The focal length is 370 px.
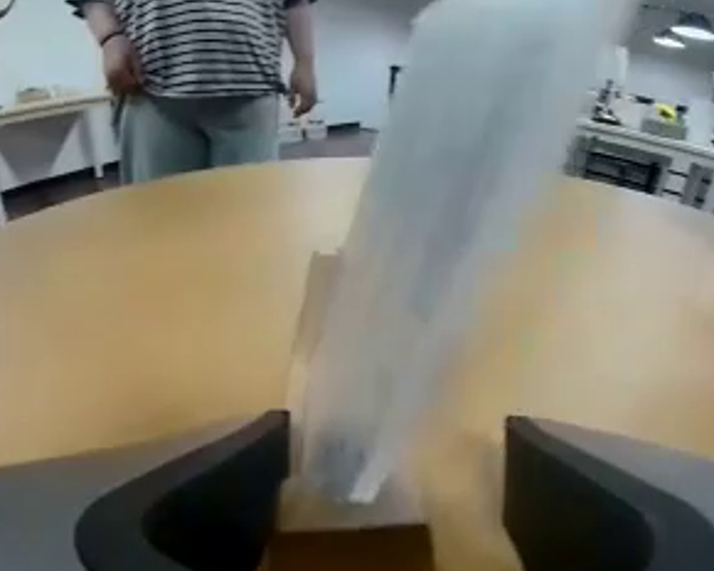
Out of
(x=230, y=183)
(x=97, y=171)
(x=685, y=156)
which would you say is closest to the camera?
(x=230, y=183)

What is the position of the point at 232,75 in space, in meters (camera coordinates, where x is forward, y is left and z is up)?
(0.785, 0.305, 0.489)

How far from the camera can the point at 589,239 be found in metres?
0.308

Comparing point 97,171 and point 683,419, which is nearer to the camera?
point 683,419

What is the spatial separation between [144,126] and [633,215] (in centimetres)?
100.6

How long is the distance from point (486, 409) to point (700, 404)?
11.0 cm

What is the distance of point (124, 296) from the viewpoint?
0.708ft

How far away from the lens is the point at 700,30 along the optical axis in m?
2.504

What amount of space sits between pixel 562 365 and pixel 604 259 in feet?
0.518

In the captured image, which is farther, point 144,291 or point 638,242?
point 638,242

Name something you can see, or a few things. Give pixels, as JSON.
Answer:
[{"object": "card", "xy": [459, 190]}]

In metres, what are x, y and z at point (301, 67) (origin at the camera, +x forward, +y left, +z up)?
(0.905, 0.161, 0.584)

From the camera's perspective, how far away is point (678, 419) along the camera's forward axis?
0.130m

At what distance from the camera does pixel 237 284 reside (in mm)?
231

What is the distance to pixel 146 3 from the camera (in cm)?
64.1

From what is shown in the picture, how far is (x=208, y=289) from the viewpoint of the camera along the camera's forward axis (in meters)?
0.227

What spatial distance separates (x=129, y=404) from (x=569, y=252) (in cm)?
31.9

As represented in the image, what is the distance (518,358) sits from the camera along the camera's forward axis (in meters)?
0.175
